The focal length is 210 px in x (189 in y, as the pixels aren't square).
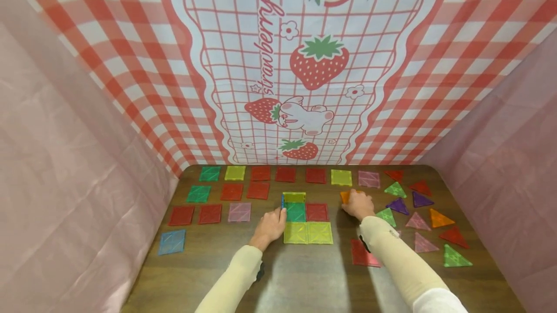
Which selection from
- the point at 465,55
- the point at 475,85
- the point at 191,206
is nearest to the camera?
the point at 465,55

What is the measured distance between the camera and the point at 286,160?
2.735ft

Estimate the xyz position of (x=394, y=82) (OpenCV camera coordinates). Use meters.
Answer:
(0.291, -0.196, 0.509)

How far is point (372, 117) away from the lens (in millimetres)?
615

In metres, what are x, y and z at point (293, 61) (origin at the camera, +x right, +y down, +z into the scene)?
(0.042, -0.224, 0.454)

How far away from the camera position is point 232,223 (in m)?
0.70

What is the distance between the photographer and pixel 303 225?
67.7 centimetres

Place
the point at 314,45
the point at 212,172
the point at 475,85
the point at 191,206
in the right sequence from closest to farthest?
the point at 314,45 < the point at 475,85 < the point at 191,206 < the point at 212,172

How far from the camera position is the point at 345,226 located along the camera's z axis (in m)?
0.67

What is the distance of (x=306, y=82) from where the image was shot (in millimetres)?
498

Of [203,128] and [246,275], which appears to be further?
[203,128]

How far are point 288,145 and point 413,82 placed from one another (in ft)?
1.31

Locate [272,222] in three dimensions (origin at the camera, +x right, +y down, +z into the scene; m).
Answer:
(-0.002, 0.206, 0.588)

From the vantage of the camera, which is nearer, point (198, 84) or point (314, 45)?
point (314, 45)

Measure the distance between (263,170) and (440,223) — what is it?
0.62 metres

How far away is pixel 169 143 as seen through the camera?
0.74m

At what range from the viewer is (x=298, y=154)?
0.79m

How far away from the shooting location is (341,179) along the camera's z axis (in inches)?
31.28

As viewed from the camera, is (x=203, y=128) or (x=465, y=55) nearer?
(x=465, y=55)

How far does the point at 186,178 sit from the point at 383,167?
2.539ft

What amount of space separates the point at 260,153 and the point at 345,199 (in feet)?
1.16

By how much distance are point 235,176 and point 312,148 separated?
321mm

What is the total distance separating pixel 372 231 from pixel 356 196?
0.508 ft
